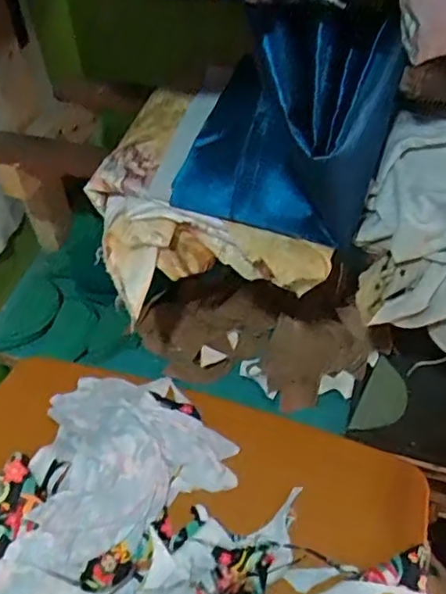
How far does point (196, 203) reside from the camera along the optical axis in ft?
1.89

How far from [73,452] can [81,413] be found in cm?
5.4

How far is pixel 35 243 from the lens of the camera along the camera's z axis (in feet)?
3.07

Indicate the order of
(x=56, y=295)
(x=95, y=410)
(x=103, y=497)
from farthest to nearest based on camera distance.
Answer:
(x=56, y=295) > (x=95, y=410) > (x=103, y=497)

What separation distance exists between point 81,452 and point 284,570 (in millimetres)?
222

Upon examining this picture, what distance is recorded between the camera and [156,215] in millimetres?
599

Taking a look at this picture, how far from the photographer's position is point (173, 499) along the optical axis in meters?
0.60

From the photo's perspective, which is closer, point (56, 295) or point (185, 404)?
point (185, 404)

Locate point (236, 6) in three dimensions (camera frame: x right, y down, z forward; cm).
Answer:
(1.0, -22.3, 47.0)

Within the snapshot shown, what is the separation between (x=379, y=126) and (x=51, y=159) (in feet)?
1.32

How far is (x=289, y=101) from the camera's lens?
1.589 ft

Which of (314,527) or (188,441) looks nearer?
(314,527)

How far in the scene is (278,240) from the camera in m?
0.57

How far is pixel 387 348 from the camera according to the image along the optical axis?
0.78 m

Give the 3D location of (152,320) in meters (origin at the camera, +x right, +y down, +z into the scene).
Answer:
(-0.094, 0.032, 0.817)

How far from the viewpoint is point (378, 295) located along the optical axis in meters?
0.59

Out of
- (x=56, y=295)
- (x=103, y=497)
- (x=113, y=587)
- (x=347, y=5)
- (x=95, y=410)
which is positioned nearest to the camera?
(x=347, y=5)

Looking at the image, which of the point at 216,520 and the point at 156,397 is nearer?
the point at 216,520

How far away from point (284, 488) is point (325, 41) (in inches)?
15.81

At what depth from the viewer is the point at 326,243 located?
573mm

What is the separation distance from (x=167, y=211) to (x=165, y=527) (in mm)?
302

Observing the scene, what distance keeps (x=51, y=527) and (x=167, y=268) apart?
27.2 cm

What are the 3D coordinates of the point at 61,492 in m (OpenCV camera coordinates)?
(-0.155, 0.188, 0.591)
